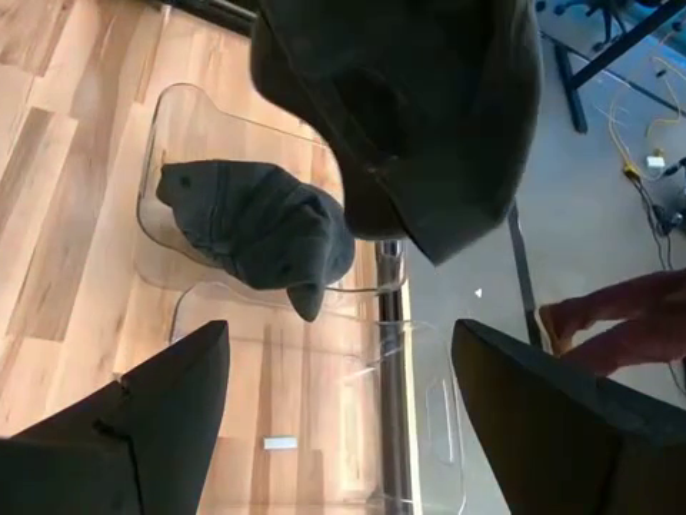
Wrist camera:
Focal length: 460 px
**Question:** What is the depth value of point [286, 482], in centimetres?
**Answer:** Roughly 42.1 centimetres

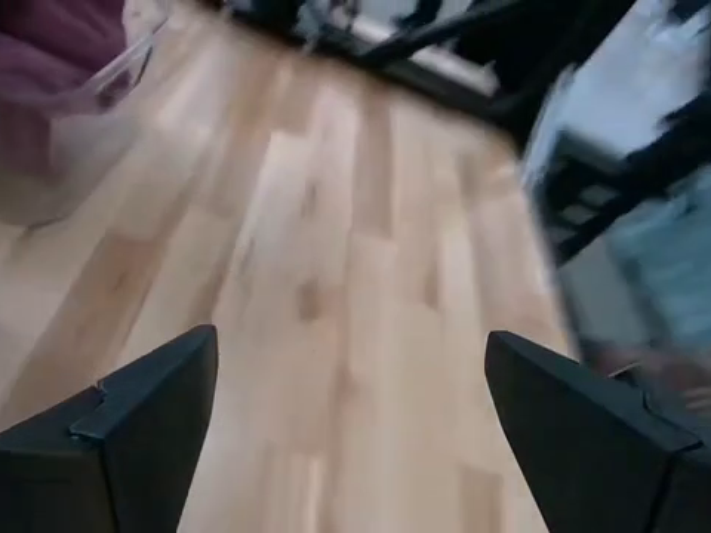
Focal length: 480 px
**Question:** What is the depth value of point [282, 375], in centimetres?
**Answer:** Roughly 31.1 centimetres

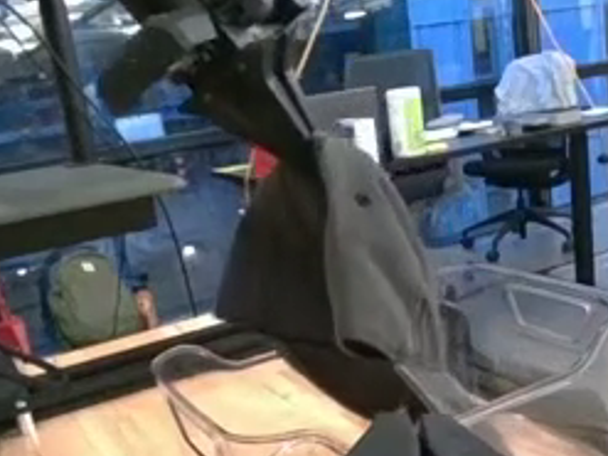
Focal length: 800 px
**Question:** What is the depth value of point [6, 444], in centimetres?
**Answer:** Roughly 66.3 centimetres

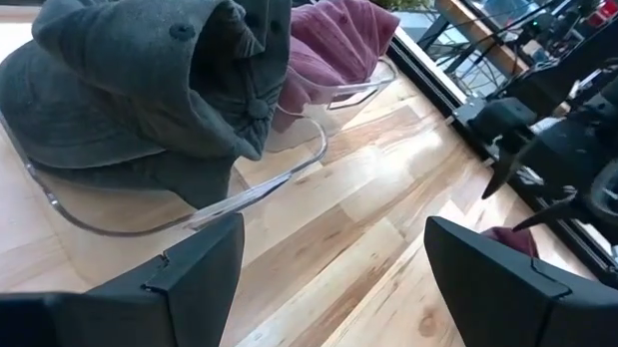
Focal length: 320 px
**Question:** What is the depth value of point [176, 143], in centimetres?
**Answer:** Roughly 16.7 centimetres

